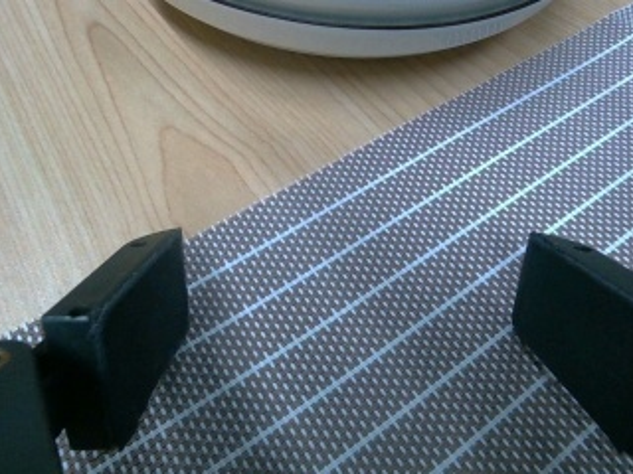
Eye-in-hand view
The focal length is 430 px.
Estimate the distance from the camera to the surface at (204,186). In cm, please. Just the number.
12.0
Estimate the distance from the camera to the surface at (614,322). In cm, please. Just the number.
6.2
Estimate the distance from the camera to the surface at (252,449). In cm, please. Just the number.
8.8
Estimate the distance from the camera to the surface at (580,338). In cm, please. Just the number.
6.8
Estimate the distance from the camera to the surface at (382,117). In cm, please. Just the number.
13.5
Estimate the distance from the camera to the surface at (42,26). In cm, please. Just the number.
15.0
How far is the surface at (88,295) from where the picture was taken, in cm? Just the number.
6.7
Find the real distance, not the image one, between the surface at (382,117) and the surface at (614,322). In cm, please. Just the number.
9.1
